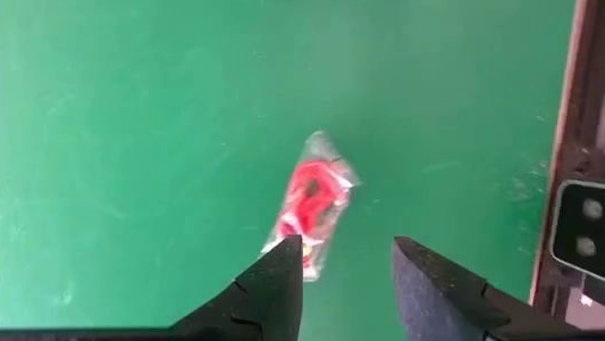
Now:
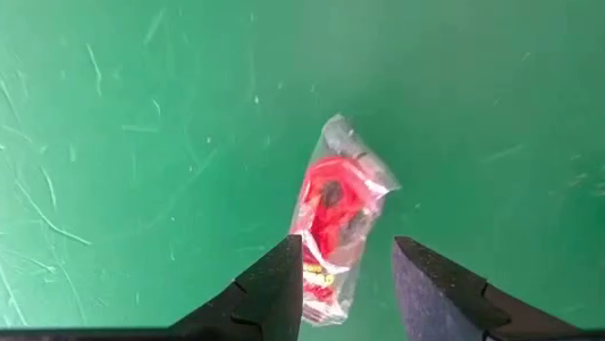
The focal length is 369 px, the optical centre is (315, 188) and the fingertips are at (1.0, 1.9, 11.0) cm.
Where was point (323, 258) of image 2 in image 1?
[303, 232]
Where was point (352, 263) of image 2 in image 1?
[326, 238]
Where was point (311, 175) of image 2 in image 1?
[297, 173]
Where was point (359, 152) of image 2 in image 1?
[333, 158]
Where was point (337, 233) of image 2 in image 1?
[315, 217]
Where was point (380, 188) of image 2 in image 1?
[348, 183]
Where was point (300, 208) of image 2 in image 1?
[287, 197]
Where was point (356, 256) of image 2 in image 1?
[329, 232]
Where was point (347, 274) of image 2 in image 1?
[322, 246]
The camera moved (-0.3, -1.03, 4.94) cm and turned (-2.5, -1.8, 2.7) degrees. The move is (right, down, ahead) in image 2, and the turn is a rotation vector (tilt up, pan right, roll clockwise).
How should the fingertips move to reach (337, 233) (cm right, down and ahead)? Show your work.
In image 1: (315, 217)
Lens distortion: small
Corrected for the turn = (315, 217) rotated by (2.5, 1.8, -2.7) degrees = (328, 201)
Parallax in y = 201 − 233 = -32 px
Pixels from centre = 201 − 188 = 13 px
Depth = (focal length × move down − pixels from centre × move ahead) / parallax = (369 × (-1.03) − 13 × 4.94) / (-32) = (-380.07 − 64.22) / (-32) = -444.29 / (-32) = 13.9 cm
Right of the camera = (x − centre x) × depth / focal length = (337 − 315) × 13.9 / 369 = 0.8 cm
Down from the camera = (y − centre y) × depth / focal length = (233 − 188) × 13.9 / 369 = 1.7 cm
Offset = (right, down, depth) − fingertips = (0.8, 1.7, 13.9) − (1.0, 1.9, 11.0) = (-0.2, -0.2, 2.9) cm
Between the fingers? no
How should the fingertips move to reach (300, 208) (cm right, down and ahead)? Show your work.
In image 1: (287, 197)
Lens distortion: small
Corrected for the turn = (287, 197) rotated by (2.5, 1.8, -2.7) degrees = (299, 182)
Parallax in y = 182 − 208 = -26 px
Pixels from centre = 182 − 188 = -6 px
Depth = (focal length × move down − pixels from centre × move ahead) / parallax = (369 × (-1.03) − (-6) × 4.94) / (-26) = (-380.07 − (-29.64)) / (-26) = -350.43 / (-26) = 13.5 cm
Right of the camera = (x − centre x) × depth / focal length = (300 − 315) × 13.5 / 369 = -0.5 cm
Down from the camera = (y − centre y) × depth / focal length = (208 − 188) × 13.5 / 369 = 0.7 cm
Offset = (right, down, depth) − fingertips = (-0.5, 0.7, 13.5) − (1.0, 1.9, 11.0) = (-1.5, -1.2, 2.5) cm
Between the fingers? no
